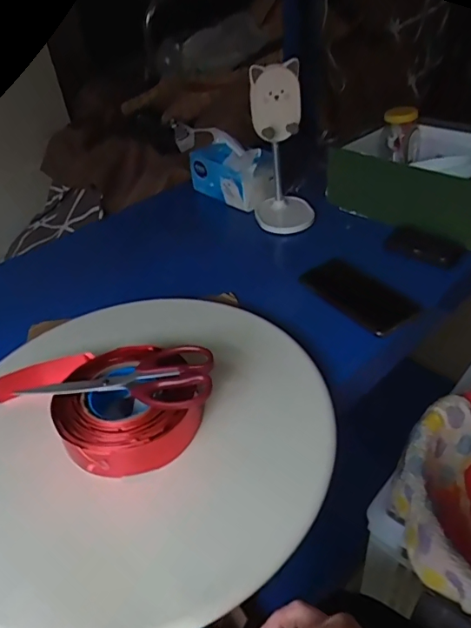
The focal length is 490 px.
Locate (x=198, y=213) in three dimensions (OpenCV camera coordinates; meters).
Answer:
(-0.078, -0.213, 1.040)

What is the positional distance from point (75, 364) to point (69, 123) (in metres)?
1.263

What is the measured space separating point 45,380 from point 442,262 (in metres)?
0.570

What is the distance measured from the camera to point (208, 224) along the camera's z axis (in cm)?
102.7

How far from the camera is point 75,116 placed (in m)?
1.609

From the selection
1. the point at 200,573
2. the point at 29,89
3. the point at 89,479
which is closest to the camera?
the point at 200,573

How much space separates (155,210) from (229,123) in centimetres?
26.4

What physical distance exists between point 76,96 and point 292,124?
1045 millimetres

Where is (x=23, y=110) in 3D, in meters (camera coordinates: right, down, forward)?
(-0.621, -0.593, 1.434)

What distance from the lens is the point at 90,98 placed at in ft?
5.162

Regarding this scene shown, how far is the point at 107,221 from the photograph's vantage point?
128.2cm

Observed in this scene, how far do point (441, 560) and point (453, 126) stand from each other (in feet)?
2.203

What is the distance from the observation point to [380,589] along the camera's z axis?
767 mm

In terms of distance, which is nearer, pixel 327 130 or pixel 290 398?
pixel 290 398

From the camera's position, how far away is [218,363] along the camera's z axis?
22.69 inches

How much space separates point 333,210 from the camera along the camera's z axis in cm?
86.2

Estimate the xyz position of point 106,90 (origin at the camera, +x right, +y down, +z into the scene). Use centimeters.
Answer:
(-40.8, -70.5, 155.2)

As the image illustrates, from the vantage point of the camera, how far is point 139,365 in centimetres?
51.2

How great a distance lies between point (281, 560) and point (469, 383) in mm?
579

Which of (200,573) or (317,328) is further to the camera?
(317,328)

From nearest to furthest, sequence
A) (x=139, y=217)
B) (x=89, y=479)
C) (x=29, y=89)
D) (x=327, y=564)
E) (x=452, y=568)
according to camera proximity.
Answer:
(x=89, y=479), (x=452, y=568), (x=327, y=564), (x=139, y=217), (x=29, y=89)

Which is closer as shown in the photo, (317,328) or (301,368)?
(301,368)

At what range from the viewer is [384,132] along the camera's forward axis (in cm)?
97.2
